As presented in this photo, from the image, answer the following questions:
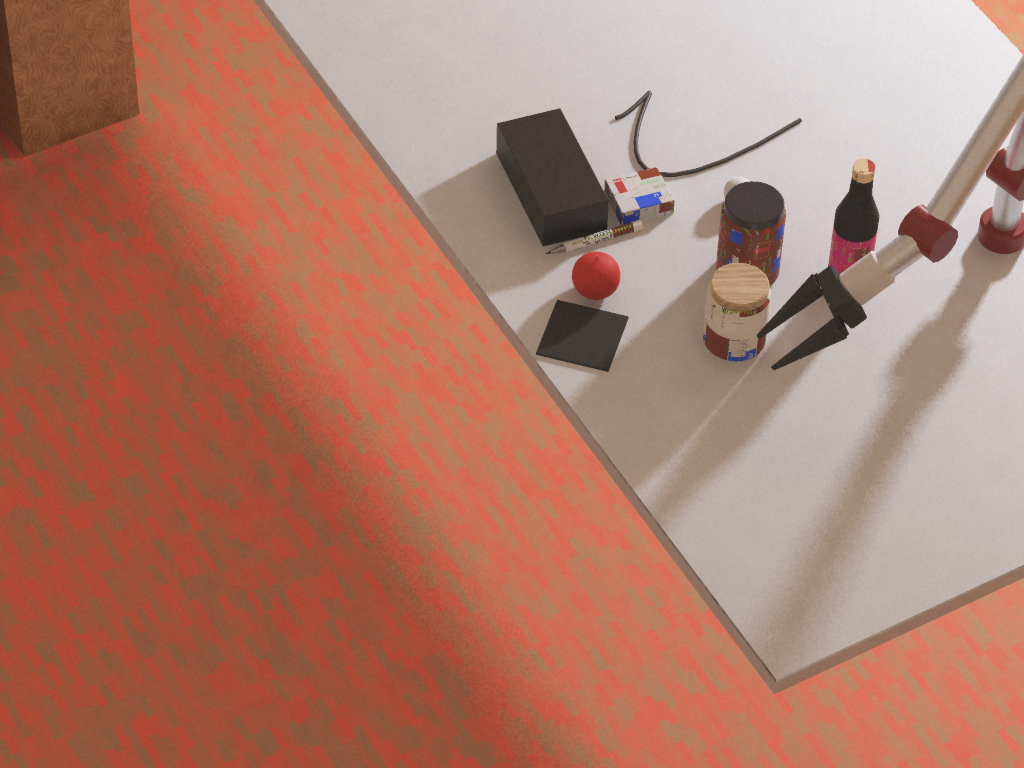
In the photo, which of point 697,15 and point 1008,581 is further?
point 697,15

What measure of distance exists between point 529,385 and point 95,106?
98.0 centimetres

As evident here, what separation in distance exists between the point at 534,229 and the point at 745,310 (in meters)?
0.381

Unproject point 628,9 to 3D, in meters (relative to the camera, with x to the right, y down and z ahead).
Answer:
(0.174, -0.559, 4.894)

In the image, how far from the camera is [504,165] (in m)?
4.662

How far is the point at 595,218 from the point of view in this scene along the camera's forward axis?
4.566 meters

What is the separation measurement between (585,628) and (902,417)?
0.984 m

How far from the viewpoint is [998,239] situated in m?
4.555

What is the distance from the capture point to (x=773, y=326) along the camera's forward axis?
170.16 inches

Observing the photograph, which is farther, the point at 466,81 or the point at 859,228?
the point at 466,81

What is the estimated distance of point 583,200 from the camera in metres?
4.547

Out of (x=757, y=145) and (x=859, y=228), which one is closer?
(x=859, y=228)

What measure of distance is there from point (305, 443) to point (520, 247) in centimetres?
98.9

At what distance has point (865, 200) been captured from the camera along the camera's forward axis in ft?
14.404

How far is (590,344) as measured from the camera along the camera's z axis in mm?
4449

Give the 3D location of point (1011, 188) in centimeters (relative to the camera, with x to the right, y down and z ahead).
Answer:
(68.3, -26.7, 448.0)

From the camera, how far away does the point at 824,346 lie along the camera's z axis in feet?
13.946
